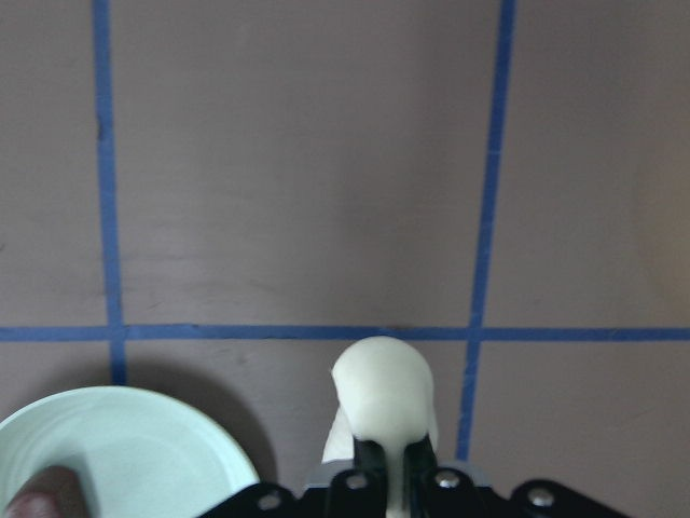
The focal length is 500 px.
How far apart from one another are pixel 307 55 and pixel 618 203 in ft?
0.723

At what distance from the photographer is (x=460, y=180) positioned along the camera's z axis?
0.318 meters

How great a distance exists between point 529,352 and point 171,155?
27.0 cm

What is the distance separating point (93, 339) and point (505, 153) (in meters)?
0.291

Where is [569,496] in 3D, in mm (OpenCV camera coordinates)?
(47, 50, 105)

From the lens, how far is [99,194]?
30.7 centimetres

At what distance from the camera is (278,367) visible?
1.106 feet

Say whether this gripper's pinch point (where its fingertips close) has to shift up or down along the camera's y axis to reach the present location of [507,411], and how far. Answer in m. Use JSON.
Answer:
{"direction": "down", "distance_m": 0.051}

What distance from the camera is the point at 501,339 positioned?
1.124 ft

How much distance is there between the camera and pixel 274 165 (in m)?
0.309

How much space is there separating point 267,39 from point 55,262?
191mm

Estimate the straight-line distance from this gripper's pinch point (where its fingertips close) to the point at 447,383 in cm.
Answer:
19.8

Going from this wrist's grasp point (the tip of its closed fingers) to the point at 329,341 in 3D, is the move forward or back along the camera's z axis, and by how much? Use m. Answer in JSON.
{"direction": "forward", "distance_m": 0.175}

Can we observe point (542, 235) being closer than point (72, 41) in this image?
No

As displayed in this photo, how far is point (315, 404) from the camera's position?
1.130 feet

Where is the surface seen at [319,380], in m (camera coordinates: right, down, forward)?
(-0.021, 0.084, 0.341)

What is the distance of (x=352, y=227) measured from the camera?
32.0 cm

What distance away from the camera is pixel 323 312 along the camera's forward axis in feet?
1.086

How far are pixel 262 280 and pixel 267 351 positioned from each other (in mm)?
49

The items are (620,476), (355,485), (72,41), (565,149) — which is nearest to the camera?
(355,485)

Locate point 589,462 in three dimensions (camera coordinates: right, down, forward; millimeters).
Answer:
(177, 151, 368)

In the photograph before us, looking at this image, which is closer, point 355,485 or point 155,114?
point 355,485

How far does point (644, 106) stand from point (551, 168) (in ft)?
0.227

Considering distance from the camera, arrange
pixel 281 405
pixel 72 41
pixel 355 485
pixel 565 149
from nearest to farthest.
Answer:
pixel 355 485, pixel 72 41, pixel 565 149, pixel 281 405

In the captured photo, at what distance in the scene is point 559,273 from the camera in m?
0.335

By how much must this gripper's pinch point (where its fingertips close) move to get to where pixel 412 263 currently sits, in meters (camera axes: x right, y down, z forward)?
(0.029, -0.055, 0.167)
